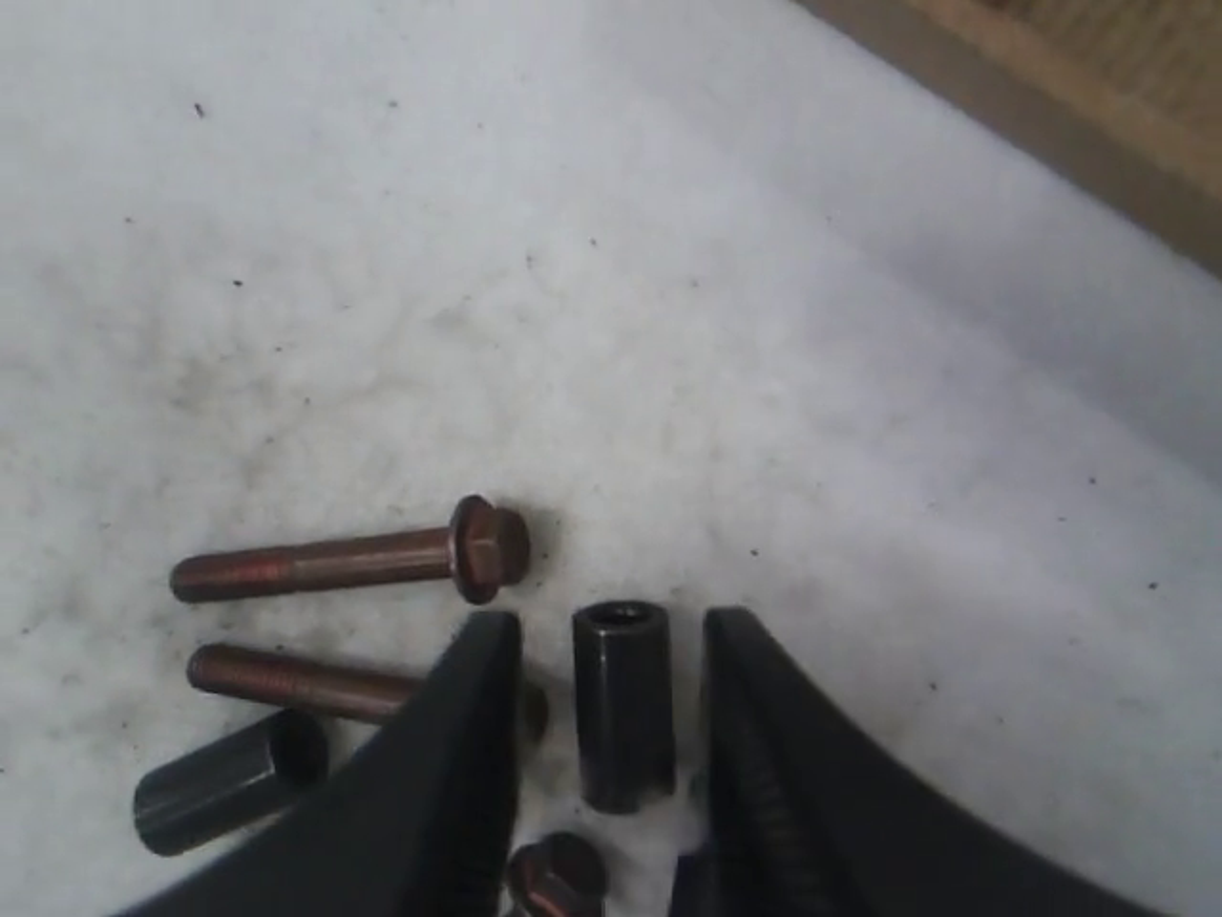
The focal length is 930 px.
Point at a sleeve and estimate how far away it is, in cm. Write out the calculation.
Position in the image: (625, 717)
Endpoints: (619, 602), (629, 812)
Size in pixels = sqrt((629 - 619)^2 + (812 - 602)^2) = 210 px
Actual size ≈ 3.6 cm
Depth = focal length * actual size / size in pixels = 930 * 3.6 / 210 = 15.9 cm
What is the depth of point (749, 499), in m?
0.172
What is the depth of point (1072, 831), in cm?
16.4
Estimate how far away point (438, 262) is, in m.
0.182
